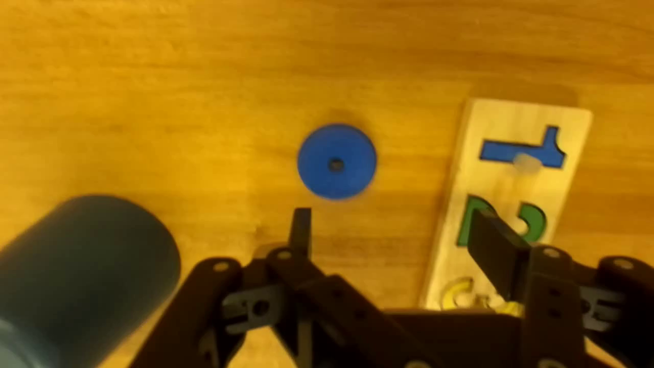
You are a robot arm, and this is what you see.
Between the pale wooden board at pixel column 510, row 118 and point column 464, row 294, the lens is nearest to the pale wooden board at pixel column 510, row 118.
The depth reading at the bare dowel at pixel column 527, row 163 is 0.179 meters.
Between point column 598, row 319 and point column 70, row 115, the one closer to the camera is point column 598, row 319.
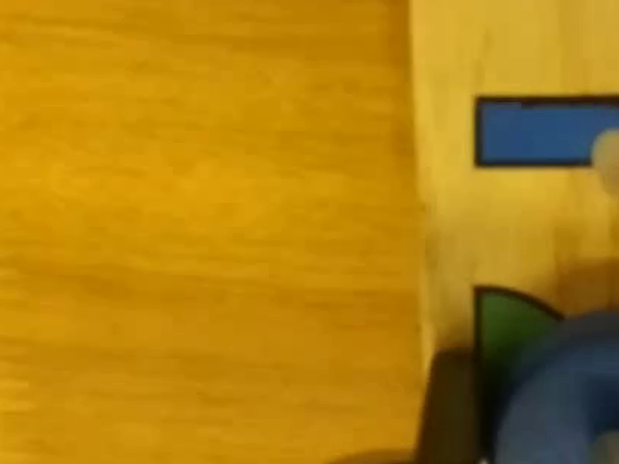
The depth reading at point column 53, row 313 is 0.183 meters.
